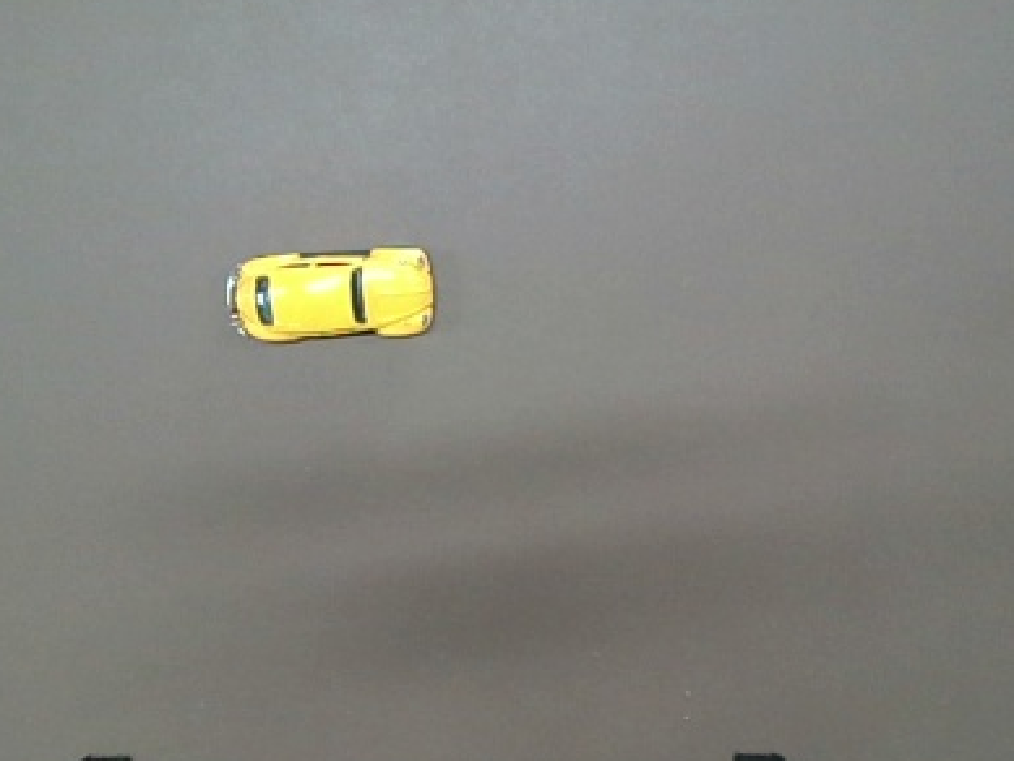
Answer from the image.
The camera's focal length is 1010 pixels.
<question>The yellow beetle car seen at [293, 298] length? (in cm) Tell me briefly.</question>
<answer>I make the yellow beetle car seen at [293, 298] about 11.2 cm.</answer>
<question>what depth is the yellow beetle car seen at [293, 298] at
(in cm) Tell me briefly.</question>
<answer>It's roughly 53.6 cm from the lens.</answer>
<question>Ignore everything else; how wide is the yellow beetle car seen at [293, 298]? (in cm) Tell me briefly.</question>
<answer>Close to 4.5 cm.</answer>
